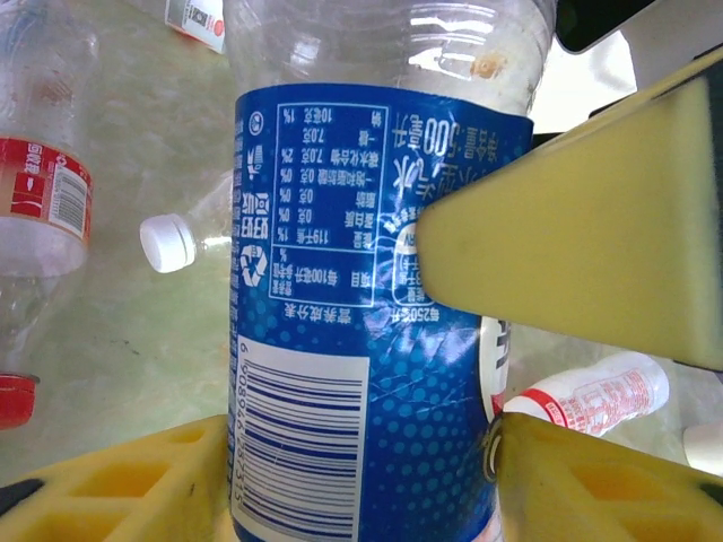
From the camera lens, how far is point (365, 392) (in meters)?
0.068

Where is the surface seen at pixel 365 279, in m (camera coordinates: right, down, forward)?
(0.001, 0.001, 0.066)

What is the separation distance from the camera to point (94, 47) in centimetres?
33.0

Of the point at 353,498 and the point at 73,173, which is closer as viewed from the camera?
the point at 353,498

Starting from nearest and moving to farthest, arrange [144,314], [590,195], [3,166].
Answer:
[590,195] < [3,166] < [144,314]

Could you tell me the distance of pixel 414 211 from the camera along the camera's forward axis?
67mm

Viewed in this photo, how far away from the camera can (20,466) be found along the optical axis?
201 millimetres

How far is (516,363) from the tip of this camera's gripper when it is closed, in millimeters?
330

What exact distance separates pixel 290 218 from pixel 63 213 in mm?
195

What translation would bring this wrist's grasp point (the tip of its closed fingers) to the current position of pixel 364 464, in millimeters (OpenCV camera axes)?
(-1, 0, -27)

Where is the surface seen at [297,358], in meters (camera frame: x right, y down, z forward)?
(-0.010, 0.013, 0.068)

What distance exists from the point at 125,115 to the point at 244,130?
30.0 cm

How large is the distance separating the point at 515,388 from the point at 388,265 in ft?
1.144

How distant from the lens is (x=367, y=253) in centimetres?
6.6

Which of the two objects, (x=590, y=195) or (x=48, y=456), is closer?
(x=590, y=195)

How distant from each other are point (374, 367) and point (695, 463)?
52.7 centimetres

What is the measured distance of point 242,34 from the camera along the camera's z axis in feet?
0.250

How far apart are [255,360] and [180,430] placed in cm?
2.4

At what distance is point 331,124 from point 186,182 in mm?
282

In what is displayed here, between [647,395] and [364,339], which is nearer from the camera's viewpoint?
[364,339]

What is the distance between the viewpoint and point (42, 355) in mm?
225

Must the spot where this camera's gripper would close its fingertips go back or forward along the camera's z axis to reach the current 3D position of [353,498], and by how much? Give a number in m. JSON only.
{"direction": "back", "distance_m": 0.026}

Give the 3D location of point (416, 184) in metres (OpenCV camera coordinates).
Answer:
(0.008, -0.013, 0.066)

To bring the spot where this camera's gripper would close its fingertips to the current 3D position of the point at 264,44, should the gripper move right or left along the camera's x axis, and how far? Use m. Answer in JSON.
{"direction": "left", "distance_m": 0.017}

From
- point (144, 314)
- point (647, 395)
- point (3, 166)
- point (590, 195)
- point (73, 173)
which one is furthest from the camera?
point (647, 395)

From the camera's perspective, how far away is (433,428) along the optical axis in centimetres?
7.1

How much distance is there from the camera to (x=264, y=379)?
0.234 feet
